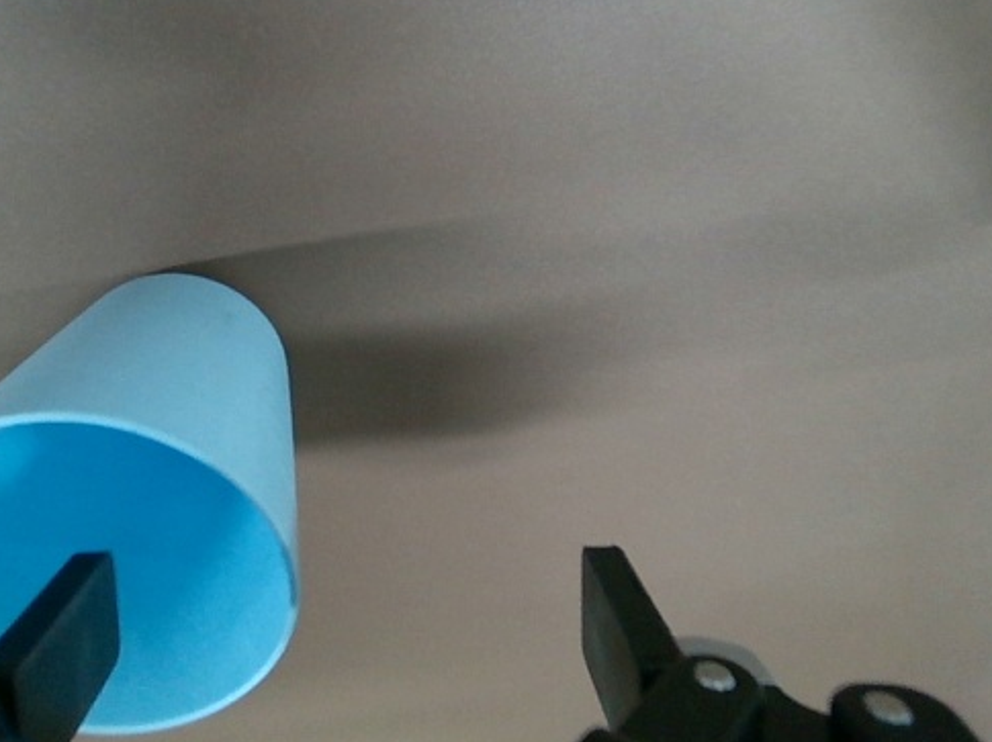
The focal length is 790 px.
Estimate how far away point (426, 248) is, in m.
0.207
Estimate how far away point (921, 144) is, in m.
0.202
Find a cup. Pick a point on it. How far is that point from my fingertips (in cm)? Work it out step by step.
Where the fingertips would meet: at (351, 559), depth ≈ 16.4 cm
Cup: at (60, 483), depth ≈ 19.9 cm
Ahead = object depth - fingertip depth = 19.9 - 16.4 = 3.5 cm
Right of the fingertips ≈ -7.6 cm
Down from the fingertips ≈ -0.6 cm
Total distance = √(ahead² + right² + down²) = √(3.5² + (-7.6)² + (-0.6)²) = 8.4 cm
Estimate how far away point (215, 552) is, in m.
0.189
